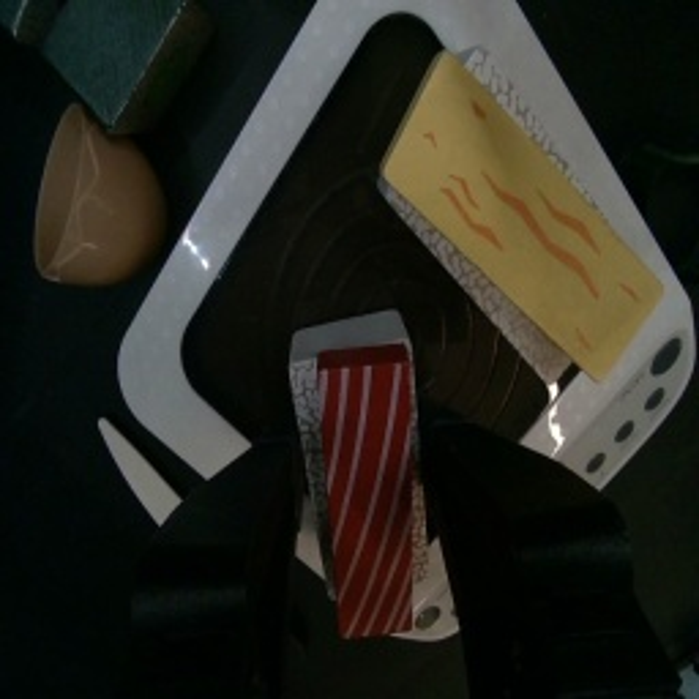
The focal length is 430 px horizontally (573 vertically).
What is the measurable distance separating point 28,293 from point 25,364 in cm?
2.5

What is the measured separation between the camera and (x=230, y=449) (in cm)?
17.0

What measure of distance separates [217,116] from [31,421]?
0.135 metres

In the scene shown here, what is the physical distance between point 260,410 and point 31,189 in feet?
0.358

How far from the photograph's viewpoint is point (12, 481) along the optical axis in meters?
0.201

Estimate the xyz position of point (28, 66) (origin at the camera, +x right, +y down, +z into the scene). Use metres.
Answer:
(-0.116, -0.077, 0.153)

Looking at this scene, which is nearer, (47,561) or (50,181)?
(50,181)

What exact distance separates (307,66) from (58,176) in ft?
0.324

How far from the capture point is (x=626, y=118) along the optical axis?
0.165 meters

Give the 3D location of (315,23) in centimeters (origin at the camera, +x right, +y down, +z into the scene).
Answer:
(-1.1, -7.5, 12.8)

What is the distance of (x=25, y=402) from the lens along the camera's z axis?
0.621 ft

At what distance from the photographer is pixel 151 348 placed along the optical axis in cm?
15.6

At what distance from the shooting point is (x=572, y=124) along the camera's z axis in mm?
141

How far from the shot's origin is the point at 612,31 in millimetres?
157

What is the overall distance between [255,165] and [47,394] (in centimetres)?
12.9

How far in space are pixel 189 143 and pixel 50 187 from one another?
52mm

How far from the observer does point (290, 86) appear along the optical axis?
0.437 feet

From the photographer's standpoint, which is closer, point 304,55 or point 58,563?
point 304,55

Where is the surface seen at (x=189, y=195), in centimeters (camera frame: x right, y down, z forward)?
(-6.3, -4.6, 16.6)

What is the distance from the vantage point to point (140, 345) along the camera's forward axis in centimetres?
15.5

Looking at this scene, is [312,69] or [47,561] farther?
[47,561]
